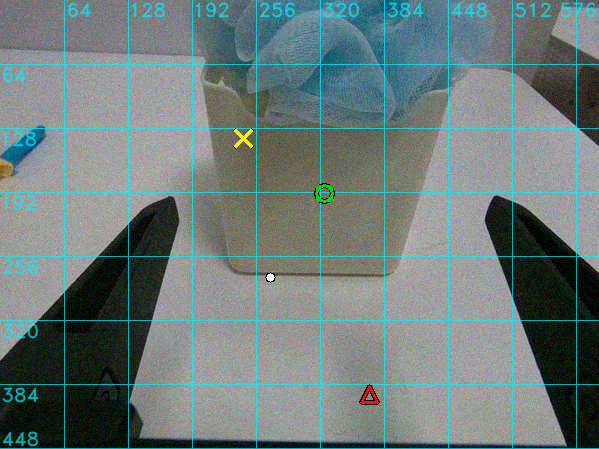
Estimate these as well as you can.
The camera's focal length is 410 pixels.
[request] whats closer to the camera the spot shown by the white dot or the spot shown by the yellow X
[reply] It looks like the spot shown by the yellow X is nearer.
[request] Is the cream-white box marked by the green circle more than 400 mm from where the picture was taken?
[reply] no
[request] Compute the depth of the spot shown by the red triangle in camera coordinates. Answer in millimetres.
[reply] The depth is 195 mm.
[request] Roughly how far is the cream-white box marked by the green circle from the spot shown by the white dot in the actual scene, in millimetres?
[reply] About 74 mm.
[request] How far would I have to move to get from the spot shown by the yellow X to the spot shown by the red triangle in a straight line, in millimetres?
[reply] It comes to 137 mm.
